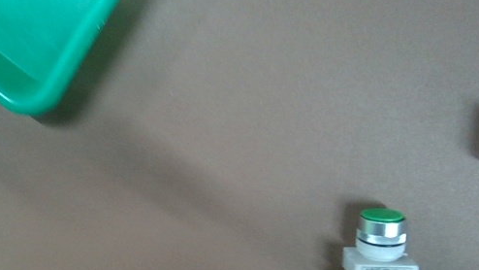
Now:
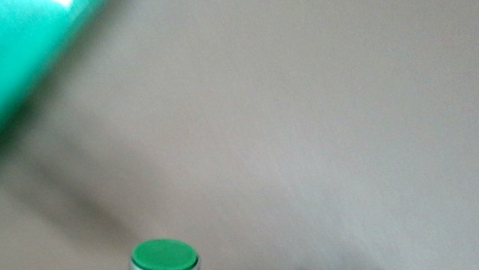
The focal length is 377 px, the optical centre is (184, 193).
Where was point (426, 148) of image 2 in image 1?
out of view
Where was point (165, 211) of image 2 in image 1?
[325, 37]
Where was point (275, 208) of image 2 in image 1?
[458, 15]
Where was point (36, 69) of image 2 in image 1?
out of view
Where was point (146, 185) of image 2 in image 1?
[304, 10]
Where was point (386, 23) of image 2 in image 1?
out of view
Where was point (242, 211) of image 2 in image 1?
[416, 25]
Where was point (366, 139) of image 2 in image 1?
out of view
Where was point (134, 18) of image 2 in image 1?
out of view
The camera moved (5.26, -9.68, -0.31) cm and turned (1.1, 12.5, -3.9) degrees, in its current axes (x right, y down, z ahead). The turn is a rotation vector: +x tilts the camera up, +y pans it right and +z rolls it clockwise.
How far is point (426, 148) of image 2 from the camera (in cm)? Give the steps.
Match in image 1: out of view, so can't triangulate
Estimated depth ≈ 24.0 cm
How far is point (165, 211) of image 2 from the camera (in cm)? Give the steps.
Match in image 1: (325, 37)
Lens distortion: small
With the camera's turn undone = (325, 37) rotated by (-1.1, -12.5, 3.9) degrees = (246, 61)
Parallax in y = 61 − 211 = -150 px
Pixels from centre = 61 − 193 = -132 px
Depth = (focal length × move down − pixels from centre × move ahead) / parallax = (377 × (-9.68) − (-132) × (-0.31)) / (-150) = (-3649.36 − 40.92) / (-150) = -3690.28 / (-150) = 24.6 cm
